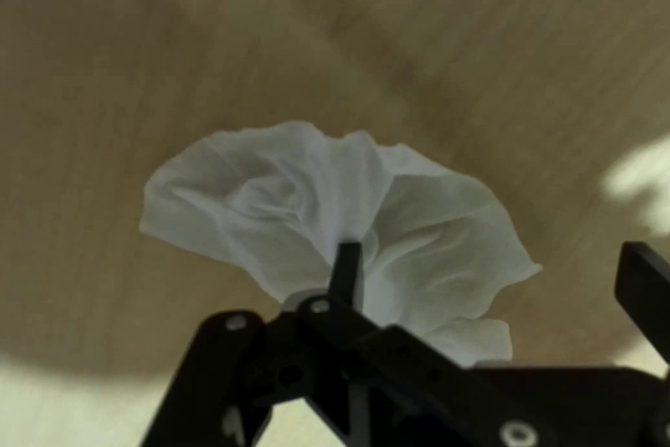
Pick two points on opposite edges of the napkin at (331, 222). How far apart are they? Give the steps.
Actual size ~ 13.8 cm
Opposite edges: (161, 166), (515, 283)
Size in pixels = sqrt((515 - 161)**2 + (283 - 166)**2) = 373 px
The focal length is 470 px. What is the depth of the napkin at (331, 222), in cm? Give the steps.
Depth = focal length * actual size / size in pixels = 470 * 13.8 / 373 = 17.4 cm
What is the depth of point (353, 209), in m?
0.160
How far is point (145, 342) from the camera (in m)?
0.225
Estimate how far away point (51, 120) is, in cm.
16.0
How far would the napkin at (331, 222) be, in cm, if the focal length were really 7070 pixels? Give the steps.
Depth = focal length * actual size / size in pixels = 7070 * 13.8 / 373 = 261.6 cm
